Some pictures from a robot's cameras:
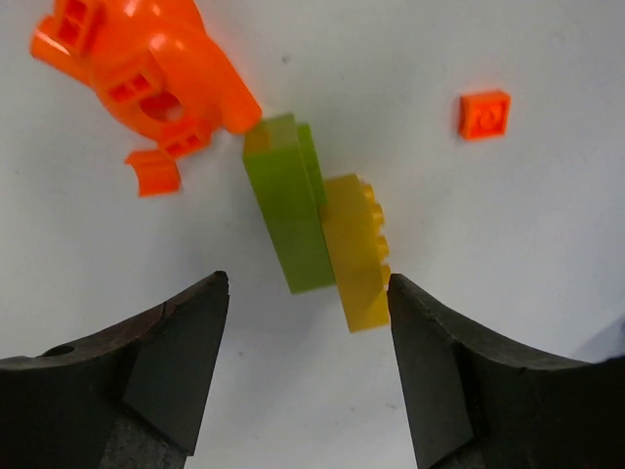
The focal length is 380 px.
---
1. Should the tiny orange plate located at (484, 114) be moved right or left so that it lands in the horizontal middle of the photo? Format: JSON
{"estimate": "left"}
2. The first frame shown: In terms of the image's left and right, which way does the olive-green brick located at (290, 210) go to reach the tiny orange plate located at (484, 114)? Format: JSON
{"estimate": "right"}
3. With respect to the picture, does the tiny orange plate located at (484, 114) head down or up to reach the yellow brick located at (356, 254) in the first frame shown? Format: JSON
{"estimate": "down"}
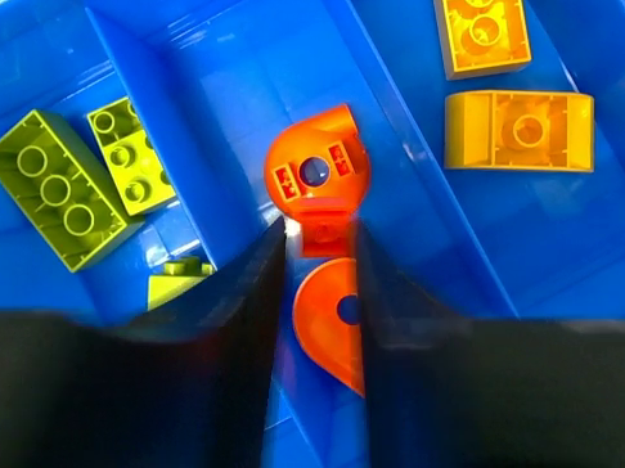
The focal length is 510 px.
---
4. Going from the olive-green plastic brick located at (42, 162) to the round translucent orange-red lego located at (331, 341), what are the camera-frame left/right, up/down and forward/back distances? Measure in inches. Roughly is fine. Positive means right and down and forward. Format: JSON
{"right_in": 5, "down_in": 3, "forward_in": 0}
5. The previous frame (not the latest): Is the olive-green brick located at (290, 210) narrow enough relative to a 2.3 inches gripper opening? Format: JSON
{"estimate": true}
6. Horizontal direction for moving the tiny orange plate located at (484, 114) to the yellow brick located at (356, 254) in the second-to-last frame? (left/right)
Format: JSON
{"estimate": "left"}
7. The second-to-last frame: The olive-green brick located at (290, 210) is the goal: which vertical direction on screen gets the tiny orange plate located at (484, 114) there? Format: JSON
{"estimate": "down"}
